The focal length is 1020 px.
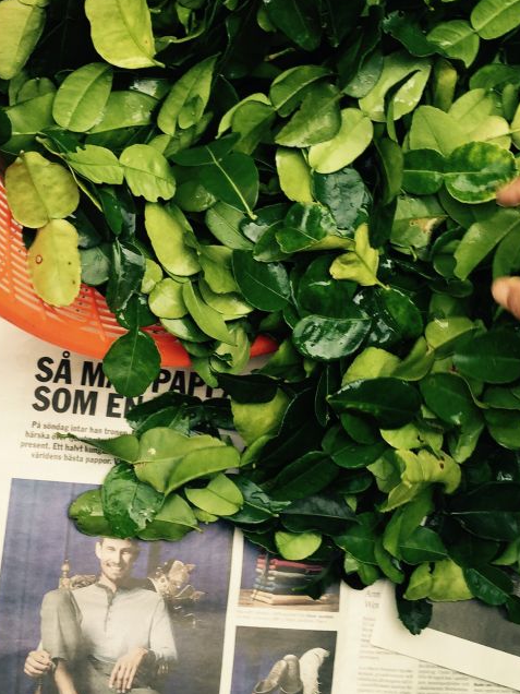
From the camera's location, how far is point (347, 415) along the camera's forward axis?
60 centimetres

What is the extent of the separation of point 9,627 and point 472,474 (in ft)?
1.06

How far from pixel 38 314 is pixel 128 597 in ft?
0.76

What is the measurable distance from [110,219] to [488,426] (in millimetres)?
259

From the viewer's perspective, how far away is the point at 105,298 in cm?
64

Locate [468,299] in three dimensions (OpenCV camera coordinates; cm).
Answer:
(13, -3, 61)

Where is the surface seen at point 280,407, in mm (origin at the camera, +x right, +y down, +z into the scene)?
(13, 37, 635)

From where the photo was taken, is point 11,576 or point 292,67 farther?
point 11,576

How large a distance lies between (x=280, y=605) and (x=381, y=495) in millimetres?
122

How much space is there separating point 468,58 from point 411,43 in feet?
0.13

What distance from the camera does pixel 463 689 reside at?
75 centimetres

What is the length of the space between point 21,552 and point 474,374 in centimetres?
33

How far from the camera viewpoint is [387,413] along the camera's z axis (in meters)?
0.59

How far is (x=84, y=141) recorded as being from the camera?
562 mm

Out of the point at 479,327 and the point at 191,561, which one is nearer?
the point at 479,327

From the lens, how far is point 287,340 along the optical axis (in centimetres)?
62

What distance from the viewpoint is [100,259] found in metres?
0.59

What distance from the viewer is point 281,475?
0.63m

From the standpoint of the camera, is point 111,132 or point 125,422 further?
point 125,422

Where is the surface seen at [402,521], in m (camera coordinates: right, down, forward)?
(0.09, 0.11, 0.64)

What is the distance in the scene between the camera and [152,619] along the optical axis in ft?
2.33
